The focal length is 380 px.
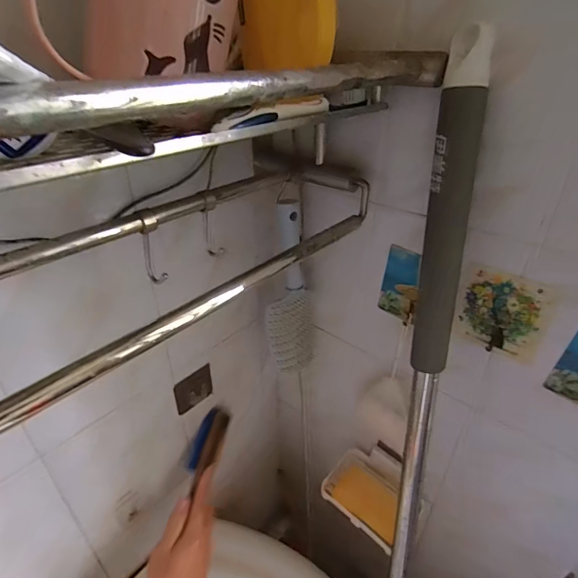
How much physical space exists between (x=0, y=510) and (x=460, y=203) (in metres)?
0.499

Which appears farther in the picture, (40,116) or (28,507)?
(28,507)

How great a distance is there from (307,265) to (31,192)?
30.8 cm

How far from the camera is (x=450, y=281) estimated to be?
1.102 feet

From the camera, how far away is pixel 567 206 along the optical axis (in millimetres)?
295

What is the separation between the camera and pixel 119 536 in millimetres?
498

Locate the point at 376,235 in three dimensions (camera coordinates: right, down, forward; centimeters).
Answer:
(9.7, -5.9, 42.2)

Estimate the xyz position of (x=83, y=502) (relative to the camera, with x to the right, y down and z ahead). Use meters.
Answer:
(-0.229, 0.238, 0.426)

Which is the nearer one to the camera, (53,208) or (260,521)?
(53,208)

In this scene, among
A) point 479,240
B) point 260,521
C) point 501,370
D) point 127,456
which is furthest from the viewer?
point 260,521

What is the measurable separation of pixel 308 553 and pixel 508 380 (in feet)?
2.013

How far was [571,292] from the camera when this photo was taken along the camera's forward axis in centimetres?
31.5

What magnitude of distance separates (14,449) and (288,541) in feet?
2.162

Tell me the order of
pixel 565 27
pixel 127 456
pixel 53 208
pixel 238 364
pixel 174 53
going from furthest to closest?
1. pixel 238 364
2. pixel 127 456
3. pixel 53 208
4. pixel 565 27
5. pixel 174 53

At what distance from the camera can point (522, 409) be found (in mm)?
392

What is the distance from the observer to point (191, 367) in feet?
1.615

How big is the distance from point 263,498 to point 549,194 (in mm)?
763

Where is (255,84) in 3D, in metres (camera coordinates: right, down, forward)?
(-0.016, -0.096, 0.178)

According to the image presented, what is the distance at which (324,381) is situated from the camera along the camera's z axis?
0.582 m

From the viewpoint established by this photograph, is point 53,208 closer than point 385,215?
Yes

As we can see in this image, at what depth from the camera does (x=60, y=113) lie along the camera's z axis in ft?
0.405

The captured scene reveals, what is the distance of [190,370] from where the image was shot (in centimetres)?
49.3

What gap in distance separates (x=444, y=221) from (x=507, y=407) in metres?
0.224
